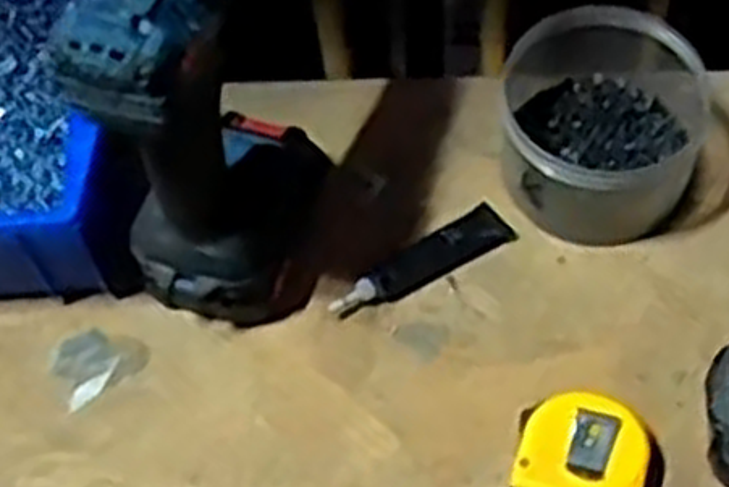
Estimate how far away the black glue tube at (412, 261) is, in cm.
66.9
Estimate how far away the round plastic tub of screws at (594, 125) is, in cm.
68.7
